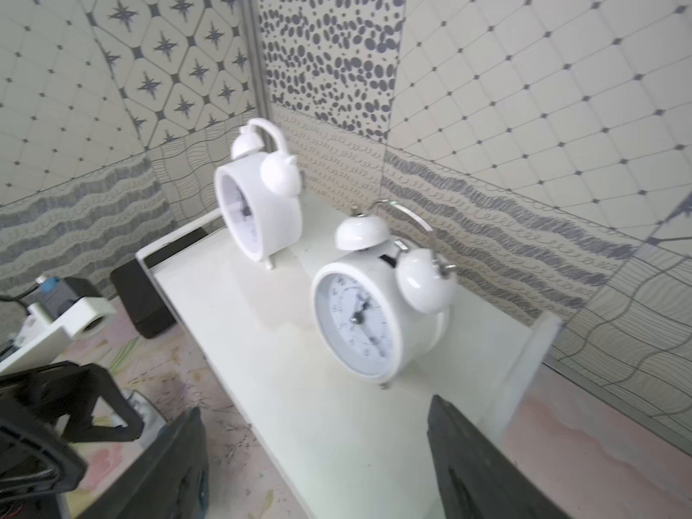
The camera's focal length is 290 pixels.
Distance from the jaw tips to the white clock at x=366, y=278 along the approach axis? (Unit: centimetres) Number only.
7.4
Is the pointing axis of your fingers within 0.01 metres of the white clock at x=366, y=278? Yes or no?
No.
